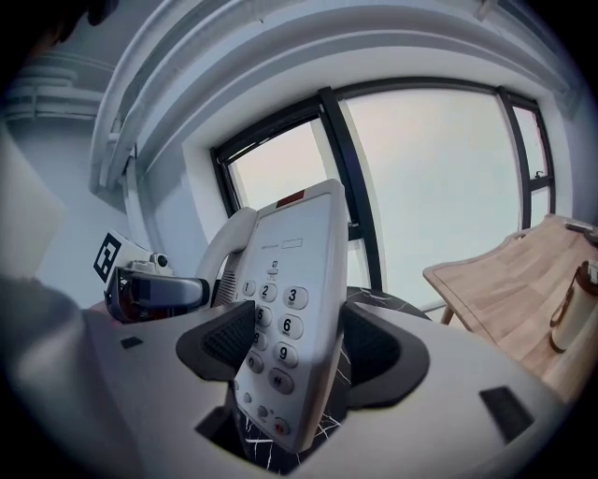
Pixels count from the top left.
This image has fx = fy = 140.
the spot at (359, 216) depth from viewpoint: 756 mm
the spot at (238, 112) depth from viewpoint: 637 mm
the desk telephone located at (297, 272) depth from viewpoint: 94 mm
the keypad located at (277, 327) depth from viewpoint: 85 mm
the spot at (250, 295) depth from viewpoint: 105 mm
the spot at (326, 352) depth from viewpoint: 67 mm
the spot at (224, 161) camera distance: 930 mm
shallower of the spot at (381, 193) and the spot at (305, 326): the spot at (305, 326)
